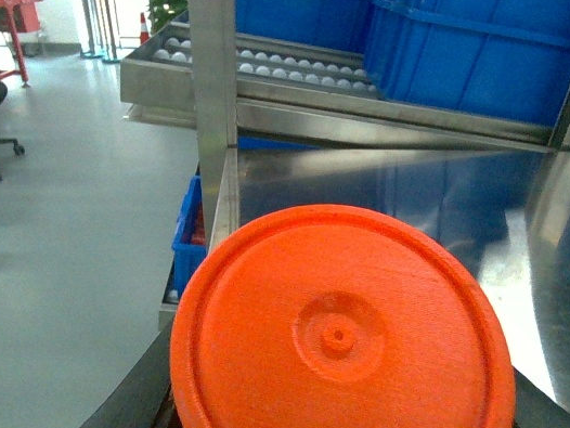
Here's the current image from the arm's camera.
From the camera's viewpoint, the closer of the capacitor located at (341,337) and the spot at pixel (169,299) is the capacitor located at (341,337).
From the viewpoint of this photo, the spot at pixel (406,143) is 774 millimeters away.
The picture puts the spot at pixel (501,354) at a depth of 64 millimeters.
